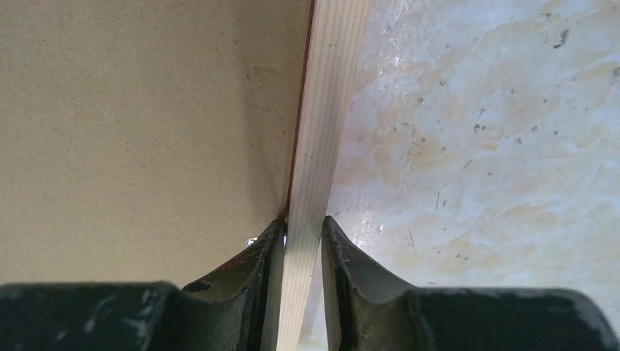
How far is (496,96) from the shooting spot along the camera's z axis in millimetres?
124

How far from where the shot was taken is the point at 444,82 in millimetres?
121

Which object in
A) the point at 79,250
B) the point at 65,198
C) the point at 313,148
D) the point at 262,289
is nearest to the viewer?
the point at 262,289

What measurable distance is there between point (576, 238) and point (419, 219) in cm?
9.2

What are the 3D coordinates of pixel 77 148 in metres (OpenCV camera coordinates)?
(-0.098, -0.012, 0.132)

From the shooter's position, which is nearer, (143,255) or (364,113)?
(364,113)

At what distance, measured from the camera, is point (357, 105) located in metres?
0.126

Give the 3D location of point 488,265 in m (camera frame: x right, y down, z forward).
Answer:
(0.104, 0.052, 0.184)

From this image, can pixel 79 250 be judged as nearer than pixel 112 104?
No

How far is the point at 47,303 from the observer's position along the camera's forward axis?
0.105ft

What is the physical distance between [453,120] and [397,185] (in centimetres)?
3.8

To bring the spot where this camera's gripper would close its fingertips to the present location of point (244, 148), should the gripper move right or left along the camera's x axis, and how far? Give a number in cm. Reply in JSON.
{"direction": "left", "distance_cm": 2.4}

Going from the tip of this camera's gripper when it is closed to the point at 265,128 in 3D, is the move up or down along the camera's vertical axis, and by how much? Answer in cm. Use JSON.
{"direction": "up", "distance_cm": 4.0}

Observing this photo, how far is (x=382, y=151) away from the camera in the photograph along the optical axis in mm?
138

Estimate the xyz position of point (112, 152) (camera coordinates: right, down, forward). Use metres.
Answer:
(-0.084, -0.011, 0.134)

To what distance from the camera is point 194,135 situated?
130 millimetres

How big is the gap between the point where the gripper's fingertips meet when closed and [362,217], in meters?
0.032

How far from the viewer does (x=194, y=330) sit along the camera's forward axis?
4.4 cm

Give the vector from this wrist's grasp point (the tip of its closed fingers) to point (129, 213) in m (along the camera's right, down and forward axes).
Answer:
(-0.085, -0.003, 0.005)

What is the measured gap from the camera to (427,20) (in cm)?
10.8

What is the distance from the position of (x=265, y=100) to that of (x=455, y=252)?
5.30 inches

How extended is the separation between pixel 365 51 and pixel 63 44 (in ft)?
0.348

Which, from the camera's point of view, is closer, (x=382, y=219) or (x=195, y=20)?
(x=195, y=20)

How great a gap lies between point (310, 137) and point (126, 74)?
0.071 metres

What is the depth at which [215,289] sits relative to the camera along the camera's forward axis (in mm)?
67

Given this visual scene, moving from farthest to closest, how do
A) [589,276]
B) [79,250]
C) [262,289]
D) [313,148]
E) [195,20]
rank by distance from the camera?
[589,276]
[79,250]
[313,148]
[195,20]
[262,289]

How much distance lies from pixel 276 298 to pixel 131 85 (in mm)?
96
